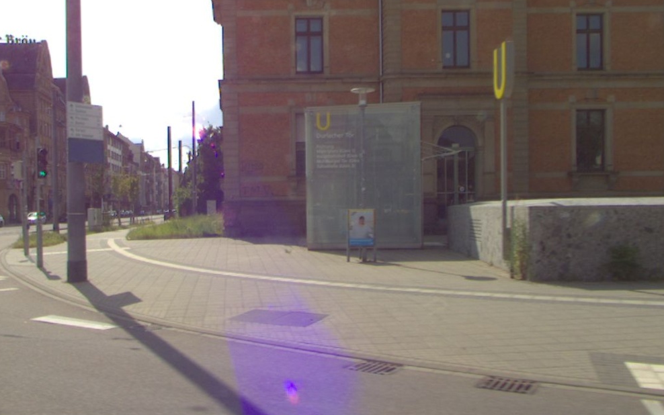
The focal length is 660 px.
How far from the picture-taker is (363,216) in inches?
655

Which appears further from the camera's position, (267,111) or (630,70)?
(630,70)

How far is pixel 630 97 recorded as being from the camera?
31117mm

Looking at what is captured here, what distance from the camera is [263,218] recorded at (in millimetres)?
28600

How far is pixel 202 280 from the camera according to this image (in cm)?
1351

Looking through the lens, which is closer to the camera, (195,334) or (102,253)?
(195,334)

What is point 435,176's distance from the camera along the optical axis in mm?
29019

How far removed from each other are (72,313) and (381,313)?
4.76 meters

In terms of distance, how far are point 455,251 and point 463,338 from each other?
11.4 metres

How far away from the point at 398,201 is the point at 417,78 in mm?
8585

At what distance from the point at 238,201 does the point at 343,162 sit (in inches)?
369

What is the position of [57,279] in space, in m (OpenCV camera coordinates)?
(-6.19, 1.56, 14.17)

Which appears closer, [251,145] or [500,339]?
[500,339]

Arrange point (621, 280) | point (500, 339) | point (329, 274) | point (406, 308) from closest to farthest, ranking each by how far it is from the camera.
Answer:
point (500, 339) → point (406, 308) → point (621, 280) → point (329, 274)

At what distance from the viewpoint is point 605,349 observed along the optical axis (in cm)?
777

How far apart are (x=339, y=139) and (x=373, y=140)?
1.00 metres

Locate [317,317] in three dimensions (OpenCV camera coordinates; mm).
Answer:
(-225, 1535, 9557)

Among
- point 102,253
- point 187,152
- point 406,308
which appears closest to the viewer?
point 406,308

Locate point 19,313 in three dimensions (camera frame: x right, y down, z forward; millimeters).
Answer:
(-4846, 1585, 9657)

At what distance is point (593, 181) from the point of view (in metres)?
30.9

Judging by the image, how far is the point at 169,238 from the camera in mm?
27971

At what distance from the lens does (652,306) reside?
1025cm

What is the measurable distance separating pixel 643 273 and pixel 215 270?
337 inches
